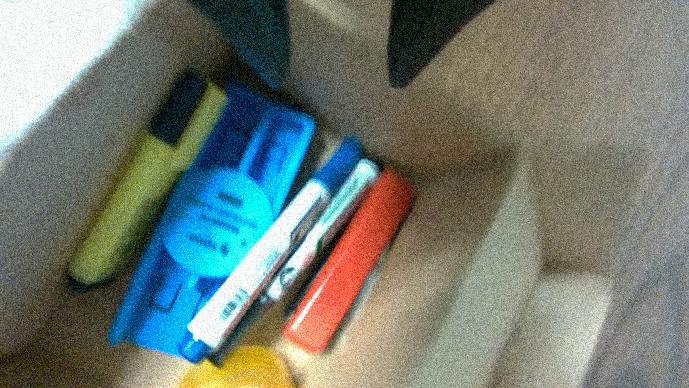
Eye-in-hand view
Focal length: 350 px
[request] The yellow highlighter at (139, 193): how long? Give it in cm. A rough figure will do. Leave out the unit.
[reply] 11
